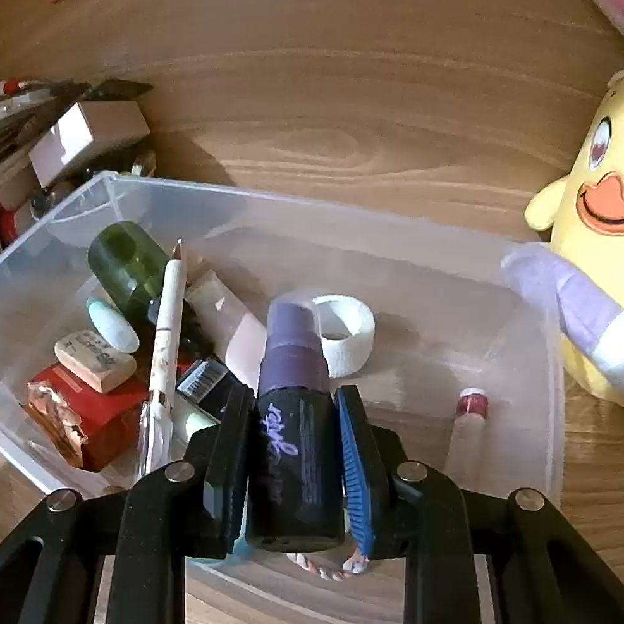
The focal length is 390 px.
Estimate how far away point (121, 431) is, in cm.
16.2
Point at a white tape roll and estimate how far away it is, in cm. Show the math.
Pixel: (348, 320)
Opposite edges: (340, 295), (356, 372)
Span in pixels = sqrt((356 - 340)^2 + (372 - 295)^2) = 79 px
Actual span: about 3.9 cm
Distance = focal length * actual span / span in pixels = 390 * 3.9 / 79 = 19.3 cm
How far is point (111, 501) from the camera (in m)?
0.074
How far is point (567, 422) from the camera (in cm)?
16.3
